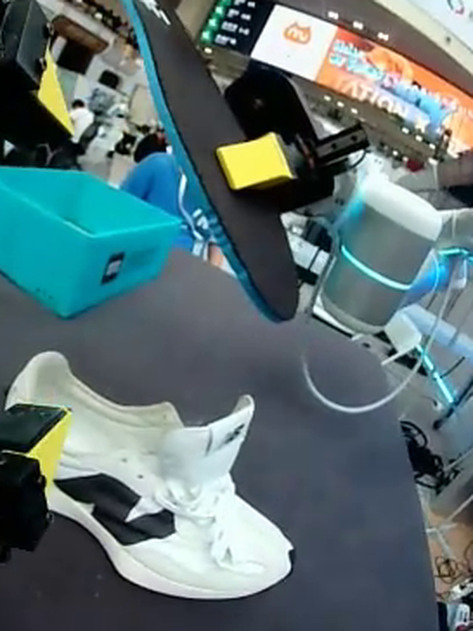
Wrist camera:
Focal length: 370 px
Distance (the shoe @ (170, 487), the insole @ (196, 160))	218mm
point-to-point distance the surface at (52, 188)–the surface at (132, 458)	715mm
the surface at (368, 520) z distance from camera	426mm
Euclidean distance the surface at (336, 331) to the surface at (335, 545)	787mm
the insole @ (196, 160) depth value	144mm
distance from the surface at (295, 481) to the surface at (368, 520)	125mm
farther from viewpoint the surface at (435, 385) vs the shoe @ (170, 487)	The surface at (435, 385)
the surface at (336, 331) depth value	1099mm
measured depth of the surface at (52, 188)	726mm
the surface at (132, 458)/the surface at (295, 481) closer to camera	The surface at (132, 458)
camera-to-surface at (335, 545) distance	368mm
